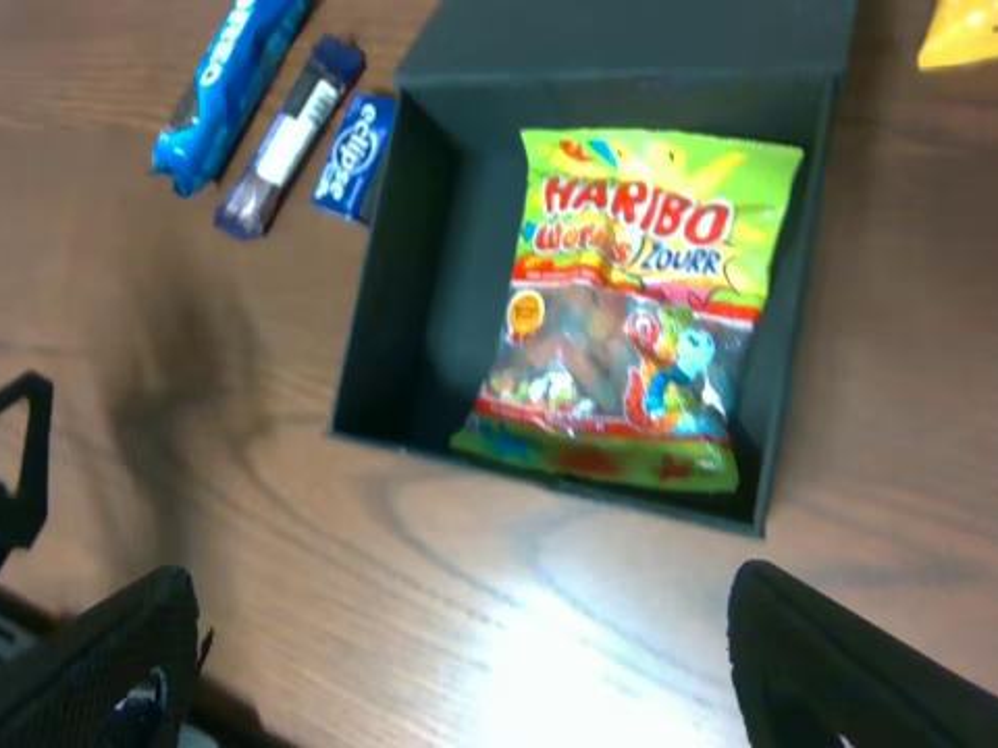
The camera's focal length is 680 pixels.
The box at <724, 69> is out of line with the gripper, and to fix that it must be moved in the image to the left.
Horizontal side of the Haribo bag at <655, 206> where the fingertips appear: left
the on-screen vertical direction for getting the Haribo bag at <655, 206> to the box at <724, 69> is up
